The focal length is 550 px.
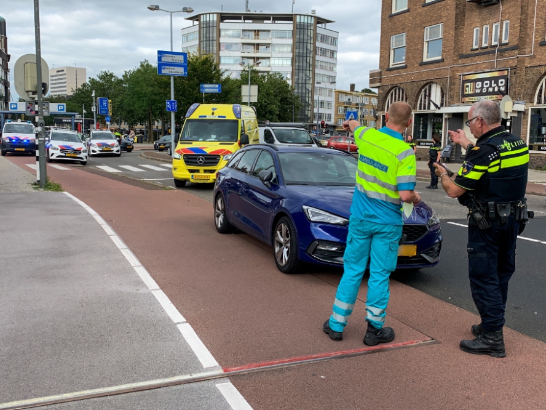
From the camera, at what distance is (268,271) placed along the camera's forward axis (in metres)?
6.56

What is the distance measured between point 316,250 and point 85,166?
71.3 ft

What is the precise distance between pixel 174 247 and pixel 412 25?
27423mm

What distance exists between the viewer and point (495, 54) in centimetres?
2640

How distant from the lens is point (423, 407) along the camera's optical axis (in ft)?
10.9

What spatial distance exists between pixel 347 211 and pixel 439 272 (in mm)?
1649

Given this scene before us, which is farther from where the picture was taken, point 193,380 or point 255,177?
point 255,177

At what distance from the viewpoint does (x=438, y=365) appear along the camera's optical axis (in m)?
3.95

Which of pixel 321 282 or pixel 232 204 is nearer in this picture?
pixel 321 282

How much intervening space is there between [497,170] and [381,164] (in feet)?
2.70

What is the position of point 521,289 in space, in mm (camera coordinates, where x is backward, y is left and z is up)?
(-6105, -2717, -926)

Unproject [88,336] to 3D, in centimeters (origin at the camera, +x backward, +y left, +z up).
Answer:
(-432, 145, -104)

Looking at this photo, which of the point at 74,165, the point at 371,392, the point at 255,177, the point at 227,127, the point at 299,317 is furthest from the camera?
the point at 74,165

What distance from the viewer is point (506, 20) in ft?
84.7

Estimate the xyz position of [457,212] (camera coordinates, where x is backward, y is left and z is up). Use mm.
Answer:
(-12439, -4120, -172)

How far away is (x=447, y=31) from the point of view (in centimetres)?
2891

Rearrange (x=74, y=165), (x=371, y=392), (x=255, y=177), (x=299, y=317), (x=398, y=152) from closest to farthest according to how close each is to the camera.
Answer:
1. (x=371, y=392)
2. (x=398, y=152)
3. (x=299, y=317)
4. (x=255, y=177)
5. (x=74, y=165)

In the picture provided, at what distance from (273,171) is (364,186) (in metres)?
3.18

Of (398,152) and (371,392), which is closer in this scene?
(371,392)

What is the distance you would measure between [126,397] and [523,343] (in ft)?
10.1

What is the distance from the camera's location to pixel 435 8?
29623 mm

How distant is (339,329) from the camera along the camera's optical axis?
4372mm

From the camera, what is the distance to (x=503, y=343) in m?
4.18
